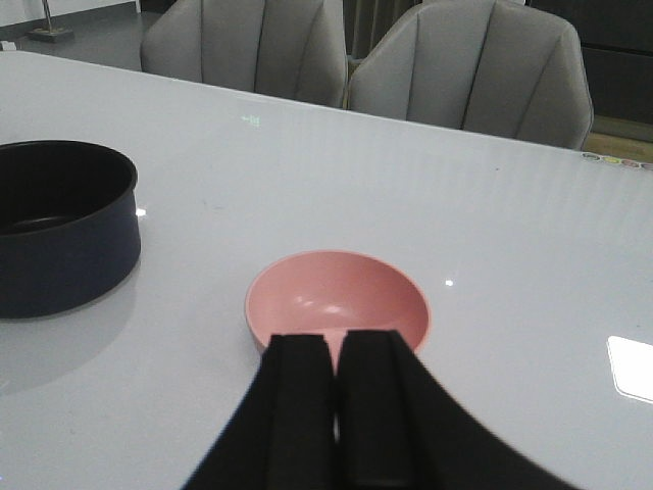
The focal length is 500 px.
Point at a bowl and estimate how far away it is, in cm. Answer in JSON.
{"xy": [330, 293], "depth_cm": 42.5}
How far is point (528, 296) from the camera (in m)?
0.487
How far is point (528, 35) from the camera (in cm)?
101.5
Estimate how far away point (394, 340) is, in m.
0.113
